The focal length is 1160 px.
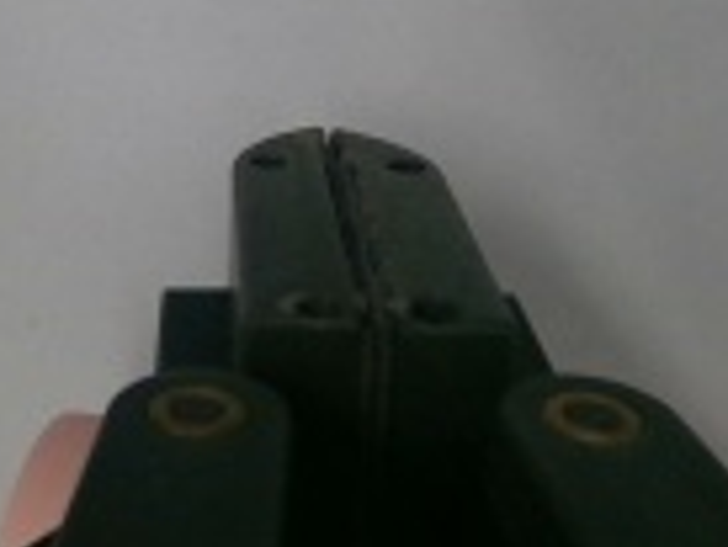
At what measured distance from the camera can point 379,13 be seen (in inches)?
4.87

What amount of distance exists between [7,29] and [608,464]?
0.283 ft

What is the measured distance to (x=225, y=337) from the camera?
0.271 ft

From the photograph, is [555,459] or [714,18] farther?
[714,18]

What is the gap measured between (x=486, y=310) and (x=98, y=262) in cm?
5.7

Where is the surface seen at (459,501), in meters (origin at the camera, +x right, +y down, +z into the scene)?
(0.006, 0.015, 0.078)

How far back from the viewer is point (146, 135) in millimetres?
123

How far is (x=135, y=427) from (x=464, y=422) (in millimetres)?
21

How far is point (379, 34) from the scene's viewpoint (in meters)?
0.124

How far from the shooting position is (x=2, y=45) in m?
0.124

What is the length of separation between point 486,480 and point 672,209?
56mm

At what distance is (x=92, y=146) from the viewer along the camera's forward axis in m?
0.123

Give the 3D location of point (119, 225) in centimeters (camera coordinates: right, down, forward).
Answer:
(-2.6, -0.5, 12.2)

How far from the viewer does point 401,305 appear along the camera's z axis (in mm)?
77

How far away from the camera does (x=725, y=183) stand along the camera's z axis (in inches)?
4.77

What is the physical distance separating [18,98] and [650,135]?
0.221ft

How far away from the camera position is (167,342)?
83mm

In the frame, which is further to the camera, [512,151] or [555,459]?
[512,151]

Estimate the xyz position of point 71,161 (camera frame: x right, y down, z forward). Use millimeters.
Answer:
(-32, -12, 123)

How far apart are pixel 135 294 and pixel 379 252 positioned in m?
0.046
